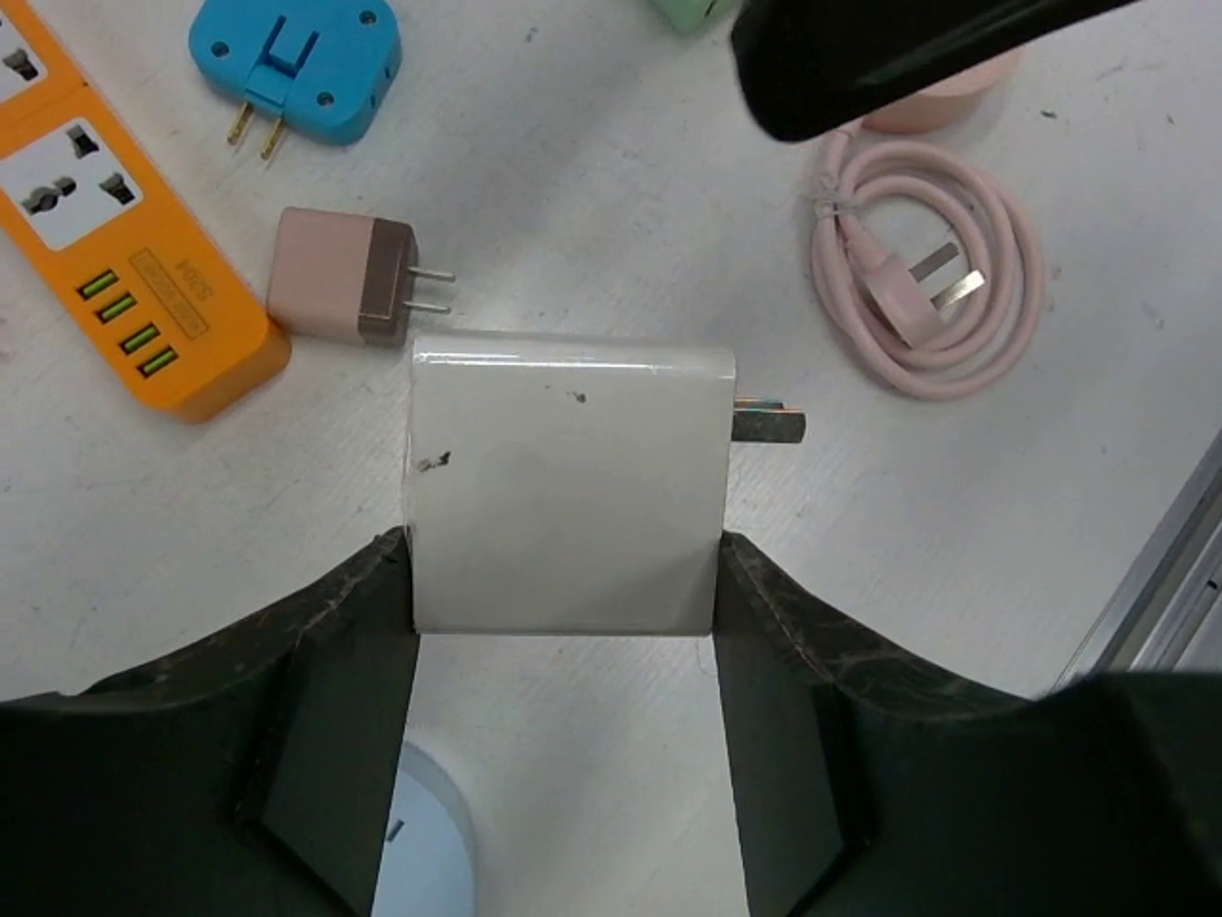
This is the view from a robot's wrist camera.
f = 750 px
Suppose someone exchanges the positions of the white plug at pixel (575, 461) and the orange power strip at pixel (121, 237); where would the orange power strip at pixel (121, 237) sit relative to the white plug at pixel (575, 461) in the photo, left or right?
right
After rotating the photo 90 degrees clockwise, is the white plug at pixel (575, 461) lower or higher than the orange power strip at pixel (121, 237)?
lower
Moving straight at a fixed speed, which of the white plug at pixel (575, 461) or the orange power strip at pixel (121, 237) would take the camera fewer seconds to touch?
the white plug
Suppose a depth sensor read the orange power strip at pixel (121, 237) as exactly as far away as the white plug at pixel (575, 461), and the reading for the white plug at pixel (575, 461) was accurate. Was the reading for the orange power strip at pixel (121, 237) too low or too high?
too low
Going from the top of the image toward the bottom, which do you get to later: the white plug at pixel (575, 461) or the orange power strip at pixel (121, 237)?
the white plug
